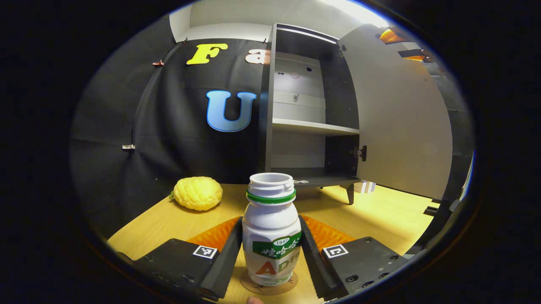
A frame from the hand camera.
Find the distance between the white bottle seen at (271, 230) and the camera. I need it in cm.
I'd estimate 9.0 centimetres.
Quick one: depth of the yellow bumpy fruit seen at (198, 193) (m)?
Estimated at 0.387 metres.
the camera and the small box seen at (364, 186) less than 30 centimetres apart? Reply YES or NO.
NO.
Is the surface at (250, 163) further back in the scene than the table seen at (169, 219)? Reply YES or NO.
YES.
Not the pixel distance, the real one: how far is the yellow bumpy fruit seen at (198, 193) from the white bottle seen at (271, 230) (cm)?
Estimated: 38.9 centimetres.
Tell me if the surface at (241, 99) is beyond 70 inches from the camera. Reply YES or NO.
NO.
